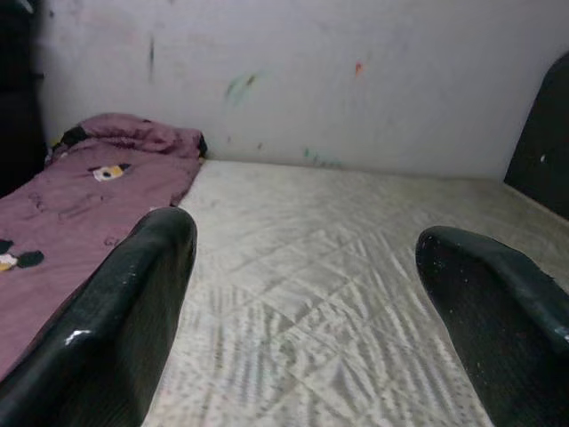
In this photo, does the surface at (408, 412) lie less than 20 cm from the point the shot was taken from?
(a) Yes
(b) No
Answer: b
Out of the surface at (201, 399) and the surface at (131, 263), which is closer in?
(a) the surface at (131, 263)
(b) the surface at (201, 399)
Answer: a
Estimate the camera's range to the surface at (196, 318).
(a) 300 cm
(b) 63 cm
(c) 137 cm
Answer: b
I'd like the distance from the camera to the surface at (236, 366).
(a) 29 cm
(b) 55 cm
(c) 15 cm
Answer: b
Report the depth value at the surface at (303, 286).
(a) 52 cm
(b) 73 cm
Answer: b
Can you tell how far the surface at (496, 318) is from the camera?
(a) 3 cm
(b) 15 cm
(c) 32 cm
(d) 7 cm
Answer: d
